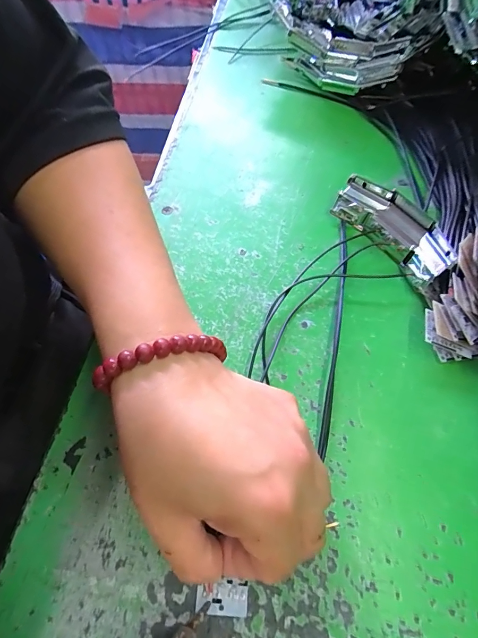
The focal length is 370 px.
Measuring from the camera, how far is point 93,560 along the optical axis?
0.630ft

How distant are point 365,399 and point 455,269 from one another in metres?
0.10

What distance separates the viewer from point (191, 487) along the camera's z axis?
0.14 meters

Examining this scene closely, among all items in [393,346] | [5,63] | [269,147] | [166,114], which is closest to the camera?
[5,63]

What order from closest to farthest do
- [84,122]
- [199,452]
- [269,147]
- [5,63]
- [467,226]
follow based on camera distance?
[199,452] < [5,63] < [84,122] < [467,226] < [269,147]

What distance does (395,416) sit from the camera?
22.2cm

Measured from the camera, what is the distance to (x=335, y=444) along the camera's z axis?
21.7 centimetres

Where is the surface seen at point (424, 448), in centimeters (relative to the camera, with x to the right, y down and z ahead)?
(10.5, 7.4, 21.3)

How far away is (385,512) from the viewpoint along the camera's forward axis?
0.651 feet

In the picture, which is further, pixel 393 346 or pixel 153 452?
pixel 393 346

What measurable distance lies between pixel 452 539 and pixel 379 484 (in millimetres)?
42

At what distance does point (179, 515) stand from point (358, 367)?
0.14m

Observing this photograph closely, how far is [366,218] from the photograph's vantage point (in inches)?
11.35

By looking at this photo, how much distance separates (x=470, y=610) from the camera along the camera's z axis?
17.8 centimetres

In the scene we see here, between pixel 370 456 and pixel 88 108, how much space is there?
0.26 meters

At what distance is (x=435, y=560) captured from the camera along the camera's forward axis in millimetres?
188

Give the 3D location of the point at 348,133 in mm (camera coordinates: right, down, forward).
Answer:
(105, -178, 360)

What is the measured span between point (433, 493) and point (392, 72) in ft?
1.19

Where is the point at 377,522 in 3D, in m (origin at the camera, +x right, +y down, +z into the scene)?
(0.073, 0.107, 0.197)

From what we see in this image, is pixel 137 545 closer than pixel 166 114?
Yes

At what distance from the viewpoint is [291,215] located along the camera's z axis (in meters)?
0.31

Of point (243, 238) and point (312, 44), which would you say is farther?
point (312, 44)

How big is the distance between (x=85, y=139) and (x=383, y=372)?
0.743ft
